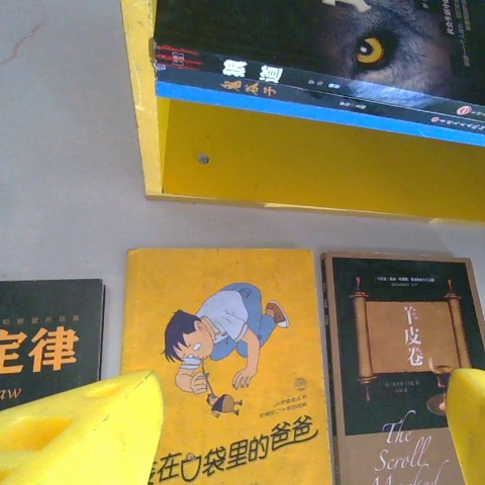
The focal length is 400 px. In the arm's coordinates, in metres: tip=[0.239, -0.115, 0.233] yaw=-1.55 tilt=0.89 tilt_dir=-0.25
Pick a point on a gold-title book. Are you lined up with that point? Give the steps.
Gold-title book: pixel (35, 349)
Going straight down, the gripper lands at: (213, 402)
Gap right in the picture ≈ -0.115 m
Gap up in the picture ≈ 0.031 m
Picture right, in the arm's axes = (cos(yaw), sin(yaw)) = (cos(-1.55), sin(-1.55)) = (0.021, -1.000)
Picture up, in the arm's axes = (-sin(yaw), cos(yaw)) = (1.000, 0.021)
Move = gap right × picture right + gap up × picture up = -0.115 × (0.021, -1.000) + 0.031 × (1.000, 0.021) = (0.029, 0.116) m
Target = tip + move = (0.239, -0.115) + (0.029, 0.116) = (0.268, 0.001) m
Distance to move = √(0.029² + 0.116²) = 0.120 m
Lined up (within 0.02 m)? 0.120 ≥ 0.02, so no
